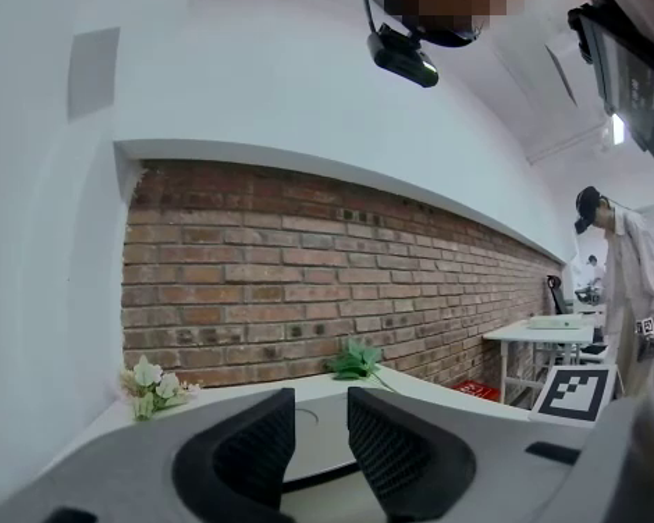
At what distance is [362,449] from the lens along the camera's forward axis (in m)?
0.08

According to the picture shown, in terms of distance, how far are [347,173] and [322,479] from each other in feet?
2.55

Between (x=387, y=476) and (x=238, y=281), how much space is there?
592 mm

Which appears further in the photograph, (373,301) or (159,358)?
(373,301)

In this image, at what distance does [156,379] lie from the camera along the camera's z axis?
337 millimetres

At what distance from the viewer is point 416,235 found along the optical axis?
94.4 centimetres

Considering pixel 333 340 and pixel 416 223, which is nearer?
pixel 333 340

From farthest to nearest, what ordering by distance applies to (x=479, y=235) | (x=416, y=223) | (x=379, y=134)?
(x=479, y=235), (x=416, y=223), (x=379, y=134)

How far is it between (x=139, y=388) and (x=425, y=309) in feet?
3.33

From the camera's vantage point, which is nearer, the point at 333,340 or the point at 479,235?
the point at 333,340

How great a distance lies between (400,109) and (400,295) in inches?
34.45

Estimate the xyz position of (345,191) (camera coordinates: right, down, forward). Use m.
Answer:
(0.074, -0.279, 0.817)

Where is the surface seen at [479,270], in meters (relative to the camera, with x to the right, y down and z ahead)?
(0.956, 0.037, 1.156)

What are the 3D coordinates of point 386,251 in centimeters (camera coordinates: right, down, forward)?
(24.0, -4.5, 84.0)

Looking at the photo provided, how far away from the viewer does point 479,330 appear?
3.448 feet

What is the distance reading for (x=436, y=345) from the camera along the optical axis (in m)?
0.86

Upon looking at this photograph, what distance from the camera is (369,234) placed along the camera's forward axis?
2.695 feet

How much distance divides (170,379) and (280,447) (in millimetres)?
470

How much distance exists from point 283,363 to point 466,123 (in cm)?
194.2

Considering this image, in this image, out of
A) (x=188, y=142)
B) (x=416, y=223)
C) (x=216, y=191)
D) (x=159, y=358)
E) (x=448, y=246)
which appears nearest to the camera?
(x=159, y=358)

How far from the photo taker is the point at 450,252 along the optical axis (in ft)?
3.42

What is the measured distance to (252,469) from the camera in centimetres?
5.7

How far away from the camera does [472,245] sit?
1.17 metres
